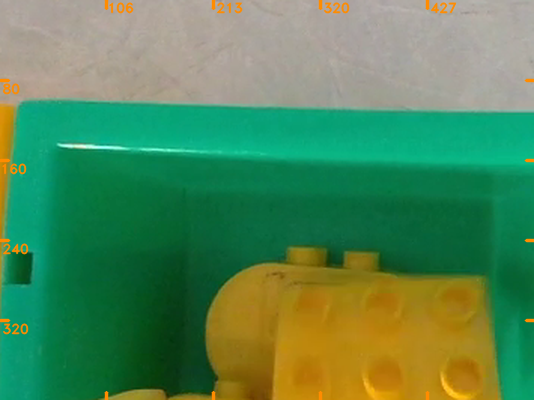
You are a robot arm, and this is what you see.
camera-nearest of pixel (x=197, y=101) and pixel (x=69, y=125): pixel (x=69, y=125)
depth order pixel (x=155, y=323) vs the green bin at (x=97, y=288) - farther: pixel (x=155, y=323)
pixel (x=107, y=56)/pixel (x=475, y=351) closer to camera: pixel (x=475, y=351)
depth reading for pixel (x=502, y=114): 10.7 cm
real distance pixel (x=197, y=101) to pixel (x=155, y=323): 7.6 cm
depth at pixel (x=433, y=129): 10.9 cm
